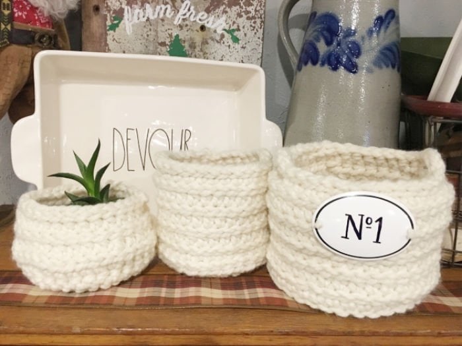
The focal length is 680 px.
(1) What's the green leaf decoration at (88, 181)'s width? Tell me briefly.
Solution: Around 0.07 metres across.
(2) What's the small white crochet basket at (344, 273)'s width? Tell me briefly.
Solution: Around 0.17 metres across.
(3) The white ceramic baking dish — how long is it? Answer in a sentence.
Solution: I'd say 0.33 metres.
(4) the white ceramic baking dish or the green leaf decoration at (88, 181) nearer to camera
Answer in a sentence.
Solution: I'd say the green leaf decoration.
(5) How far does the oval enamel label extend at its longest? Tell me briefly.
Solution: About 0.10 metres, I think.
